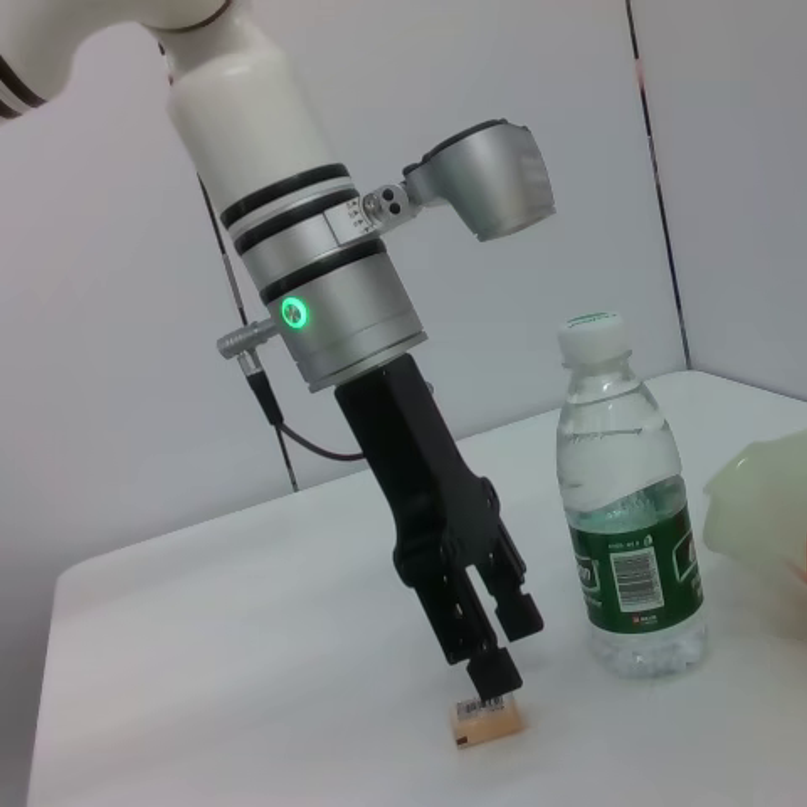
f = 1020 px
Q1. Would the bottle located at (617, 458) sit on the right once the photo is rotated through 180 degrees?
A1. no

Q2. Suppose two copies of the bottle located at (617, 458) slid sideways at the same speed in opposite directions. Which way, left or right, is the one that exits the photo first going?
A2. right

